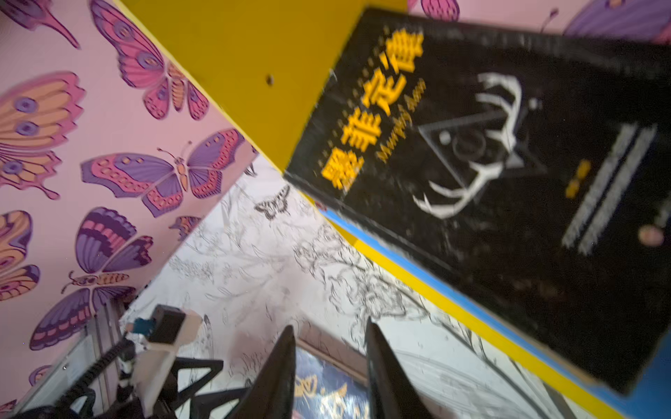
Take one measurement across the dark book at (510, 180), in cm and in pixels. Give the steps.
Real size ≈ 14.5 cm
Endpoints: (449, 284), (593, 39)
Size in the image = √((593 - 449)² + (284 - 39)²) = 284 px
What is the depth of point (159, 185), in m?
0.510
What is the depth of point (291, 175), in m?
0.196
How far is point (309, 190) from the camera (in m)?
0.185
